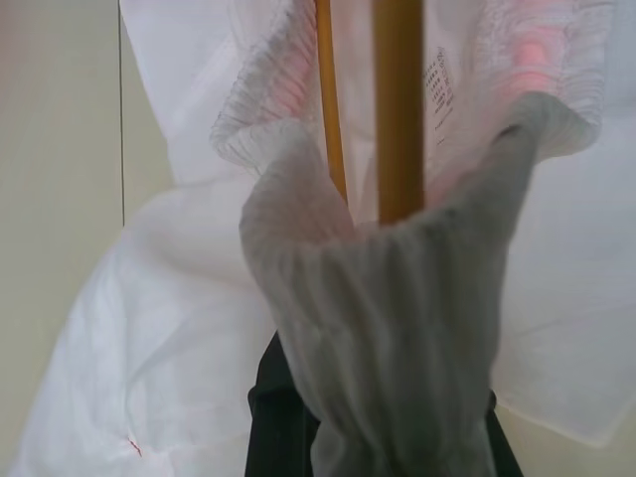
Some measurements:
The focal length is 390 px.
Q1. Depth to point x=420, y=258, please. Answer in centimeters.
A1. Around 6.7 centimeters

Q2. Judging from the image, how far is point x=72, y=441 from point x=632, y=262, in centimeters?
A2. Around 28.9 centimeters

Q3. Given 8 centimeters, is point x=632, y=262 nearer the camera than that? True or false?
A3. False

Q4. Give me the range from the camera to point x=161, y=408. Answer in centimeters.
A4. Around 19.6 centimeters

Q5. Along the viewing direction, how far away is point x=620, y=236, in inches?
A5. Around 5.3 inches

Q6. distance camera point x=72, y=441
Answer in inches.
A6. Around 8.8 inches

